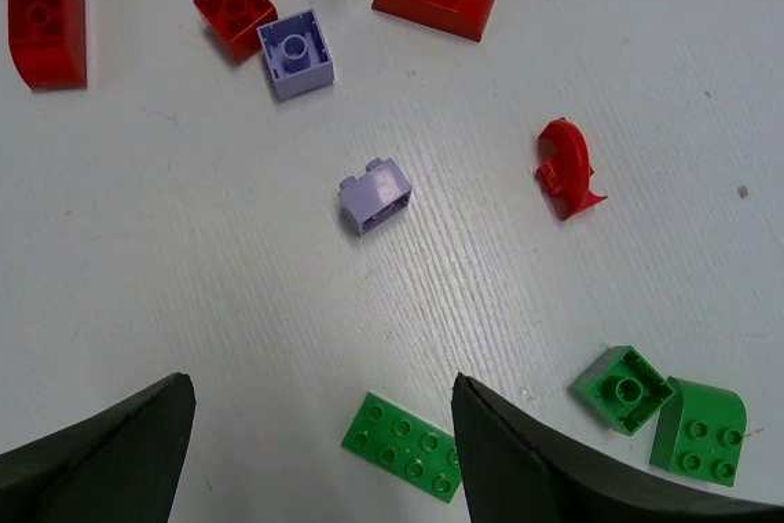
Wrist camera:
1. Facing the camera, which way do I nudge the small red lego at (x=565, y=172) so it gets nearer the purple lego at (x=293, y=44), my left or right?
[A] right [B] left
A
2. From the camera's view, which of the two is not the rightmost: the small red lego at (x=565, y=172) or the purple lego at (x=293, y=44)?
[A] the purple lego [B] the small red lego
A
